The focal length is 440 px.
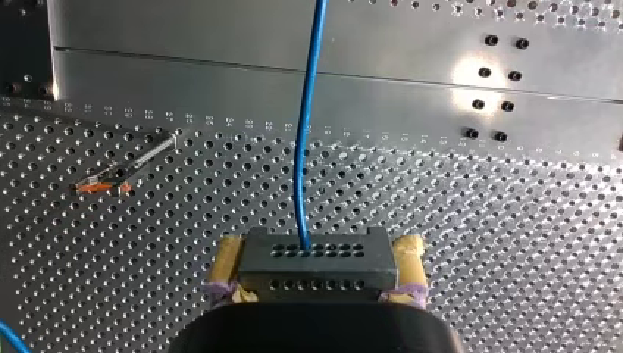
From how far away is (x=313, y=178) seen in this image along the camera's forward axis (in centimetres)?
46.6

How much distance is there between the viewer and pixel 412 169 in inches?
18.26

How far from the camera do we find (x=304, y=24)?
1.372ft

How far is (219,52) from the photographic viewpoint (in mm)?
425

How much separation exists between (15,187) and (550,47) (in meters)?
0.557

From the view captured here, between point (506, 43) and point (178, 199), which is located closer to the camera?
point (506, 43)

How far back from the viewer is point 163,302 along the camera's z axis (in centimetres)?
51.3

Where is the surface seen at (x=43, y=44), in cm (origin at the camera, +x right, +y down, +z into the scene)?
(-25.4, -13.5, 41.7)

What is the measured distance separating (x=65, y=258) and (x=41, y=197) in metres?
0.071

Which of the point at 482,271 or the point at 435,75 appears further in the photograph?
the point at 482,271

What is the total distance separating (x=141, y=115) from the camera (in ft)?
1.454

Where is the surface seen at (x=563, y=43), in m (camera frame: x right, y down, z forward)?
(0.240, -0.140, 0.426)

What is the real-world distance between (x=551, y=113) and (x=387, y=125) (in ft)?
0.542

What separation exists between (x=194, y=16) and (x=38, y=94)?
0.558 feet

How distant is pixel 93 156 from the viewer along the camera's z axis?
0.455 meters

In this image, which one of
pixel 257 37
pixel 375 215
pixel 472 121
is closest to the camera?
pixel 257 37

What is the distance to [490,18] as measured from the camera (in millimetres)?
418

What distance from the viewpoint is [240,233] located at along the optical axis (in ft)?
1.589

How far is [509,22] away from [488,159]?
5.25 inches

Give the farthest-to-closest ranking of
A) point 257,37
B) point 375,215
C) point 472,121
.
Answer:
point 375,215, point 472,121, point 257,37

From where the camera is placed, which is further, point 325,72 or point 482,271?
point 482,271

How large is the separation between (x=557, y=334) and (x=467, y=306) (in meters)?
0.118

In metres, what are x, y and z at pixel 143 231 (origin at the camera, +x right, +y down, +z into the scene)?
(-0.185, 0.046, 0.481)
